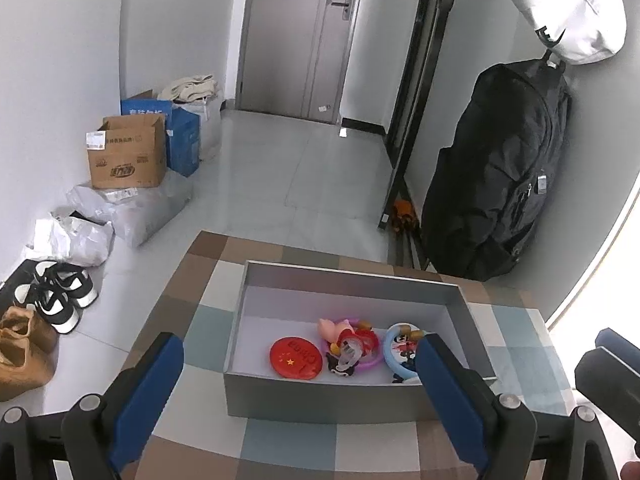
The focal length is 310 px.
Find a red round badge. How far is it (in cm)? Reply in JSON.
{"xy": [296, 357], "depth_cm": 22.7}
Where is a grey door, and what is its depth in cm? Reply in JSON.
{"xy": [298, 14], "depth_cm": 177.2}
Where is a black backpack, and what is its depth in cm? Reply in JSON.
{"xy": [499, 174], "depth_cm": 40.4}
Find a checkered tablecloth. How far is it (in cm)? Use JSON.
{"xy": [289, 464], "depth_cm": 16.8}
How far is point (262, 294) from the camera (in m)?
0.243
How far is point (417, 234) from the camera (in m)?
1.091
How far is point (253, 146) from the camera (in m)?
1.690
